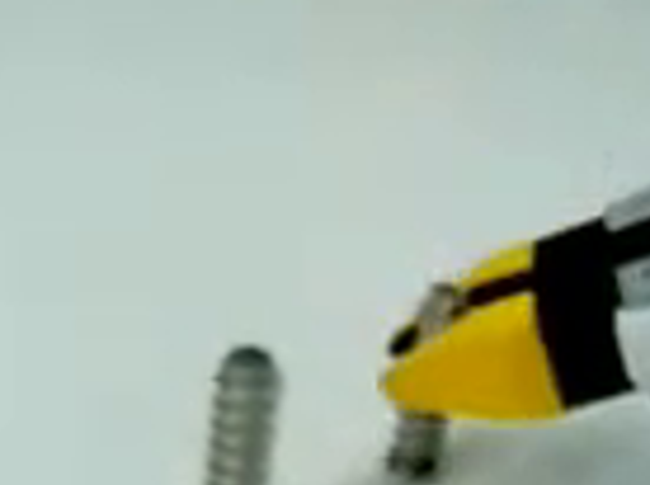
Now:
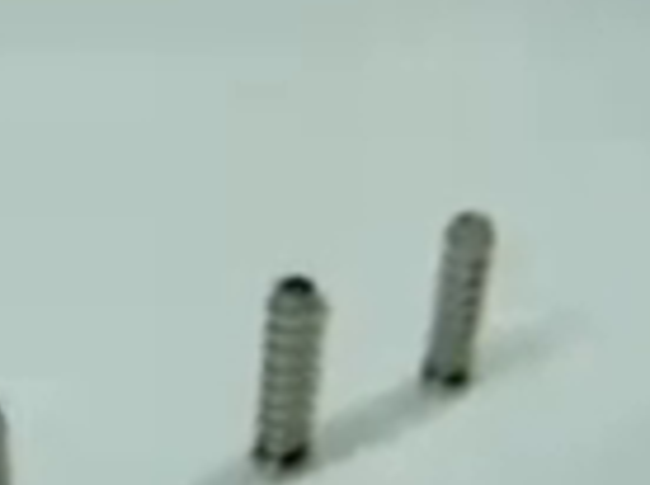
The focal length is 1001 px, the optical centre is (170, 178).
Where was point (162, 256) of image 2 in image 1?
[106, 326]
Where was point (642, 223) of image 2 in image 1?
hidden
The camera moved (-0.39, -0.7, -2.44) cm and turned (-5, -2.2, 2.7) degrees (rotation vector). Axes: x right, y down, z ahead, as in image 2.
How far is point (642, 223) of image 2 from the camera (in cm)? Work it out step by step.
Same point in image 1: hidden, so can't triangulate
Depth ~ 39.0 cm
